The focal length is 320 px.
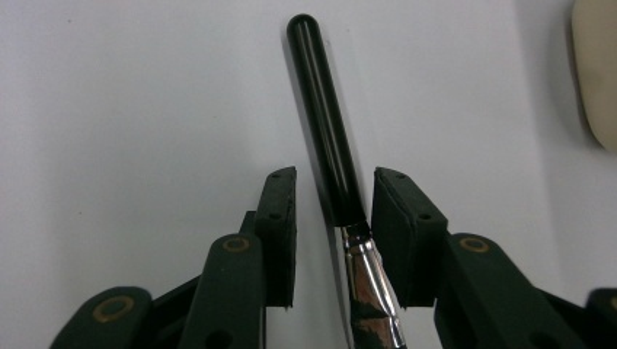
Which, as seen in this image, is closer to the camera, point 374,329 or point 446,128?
point 374,329

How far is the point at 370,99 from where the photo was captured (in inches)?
4.67

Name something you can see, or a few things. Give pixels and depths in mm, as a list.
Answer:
- brush [328,137]: 91 mm

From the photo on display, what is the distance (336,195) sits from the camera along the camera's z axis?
0.09 metres

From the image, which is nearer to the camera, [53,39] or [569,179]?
[53,39]

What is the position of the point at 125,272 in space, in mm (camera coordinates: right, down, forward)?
(-58, 31, 100)

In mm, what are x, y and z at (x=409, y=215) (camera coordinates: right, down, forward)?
(23, 9, 71)

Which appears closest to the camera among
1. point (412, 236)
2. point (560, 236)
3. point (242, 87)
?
point (412, 236)

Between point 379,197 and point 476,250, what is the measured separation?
28mm

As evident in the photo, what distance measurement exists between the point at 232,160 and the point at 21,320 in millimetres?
78

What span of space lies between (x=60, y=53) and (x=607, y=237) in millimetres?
221

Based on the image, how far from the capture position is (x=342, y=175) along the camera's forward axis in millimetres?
90

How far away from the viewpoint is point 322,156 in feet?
0.30

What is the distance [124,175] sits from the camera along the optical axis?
0.333ft

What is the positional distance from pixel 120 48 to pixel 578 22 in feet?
0.57

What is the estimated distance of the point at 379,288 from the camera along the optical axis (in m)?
0.09

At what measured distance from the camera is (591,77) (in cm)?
12.6

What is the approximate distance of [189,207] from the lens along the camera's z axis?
10.5cm
